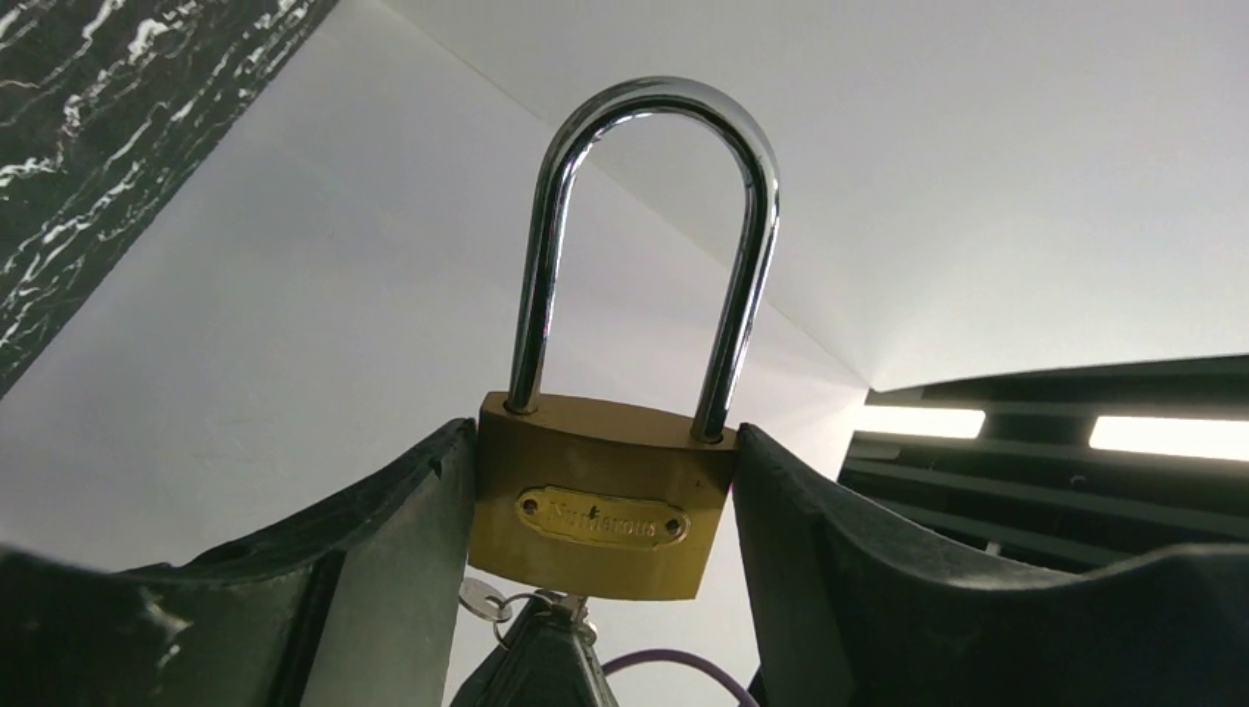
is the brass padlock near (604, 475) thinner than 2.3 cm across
no

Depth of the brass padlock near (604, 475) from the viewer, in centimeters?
Its depth is about 13.0 cm.

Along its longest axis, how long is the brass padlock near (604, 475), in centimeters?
About 10.5 cm, I think.

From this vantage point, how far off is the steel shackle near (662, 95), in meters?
Maybe 0.112 m.

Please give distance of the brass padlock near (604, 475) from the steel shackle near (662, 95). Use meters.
That's roughly 0.073 m.

